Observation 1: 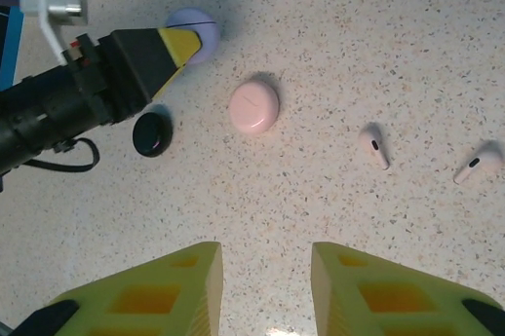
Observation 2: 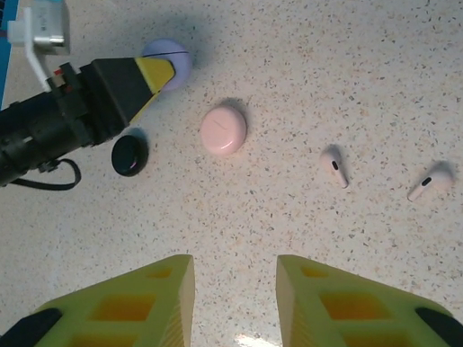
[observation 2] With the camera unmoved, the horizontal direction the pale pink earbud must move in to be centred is left.
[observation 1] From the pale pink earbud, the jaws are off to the left as seen in the photo.
